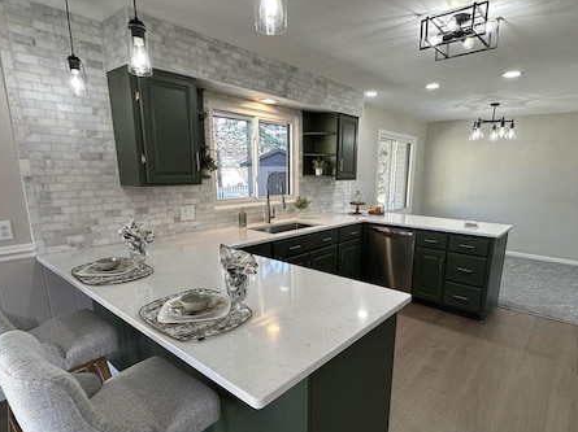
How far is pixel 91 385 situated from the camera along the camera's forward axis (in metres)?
1.36

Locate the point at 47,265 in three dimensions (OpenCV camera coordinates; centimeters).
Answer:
(-147, 32, 219)

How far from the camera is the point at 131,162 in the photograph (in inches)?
99.0

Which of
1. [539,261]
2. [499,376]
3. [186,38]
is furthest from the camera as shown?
[539,261]

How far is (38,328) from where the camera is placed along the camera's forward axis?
178cm

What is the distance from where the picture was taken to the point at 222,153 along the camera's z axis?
331cm

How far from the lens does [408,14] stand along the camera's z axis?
2192mm

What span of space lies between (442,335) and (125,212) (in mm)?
2882

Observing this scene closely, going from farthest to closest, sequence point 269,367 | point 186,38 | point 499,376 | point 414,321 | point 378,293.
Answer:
point 414,321, point 186,38, point 499,376, point 378,293, point 269,367

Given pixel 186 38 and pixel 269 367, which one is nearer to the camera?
pixel 269 367

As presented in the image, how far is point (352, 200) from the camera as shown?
4.81 metres

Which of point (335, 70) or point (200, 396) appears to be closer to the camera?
point (200, 396)

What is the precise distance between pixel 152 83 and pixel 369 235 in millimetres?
2609

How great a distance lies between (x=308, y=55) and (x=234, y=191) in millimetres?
1432

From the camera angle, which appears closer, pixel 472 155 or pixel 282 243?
pixel 282 243

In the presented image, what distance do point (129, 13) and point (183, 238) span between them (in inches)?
62.1

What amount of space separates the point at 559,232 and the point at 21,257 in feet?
22.2

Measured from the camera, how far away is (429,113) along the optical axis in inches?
222

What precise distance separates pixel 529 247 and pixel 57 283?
21.3 ft

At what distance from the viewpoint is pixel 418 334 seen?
2.87m

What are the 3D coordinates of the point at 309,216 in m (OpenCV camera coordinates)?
(0.28, 0.03, 4.09)

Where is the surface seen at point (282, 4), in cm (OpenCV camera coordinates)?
(-1, -68, 115)

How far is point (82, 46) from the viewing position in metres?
2.50
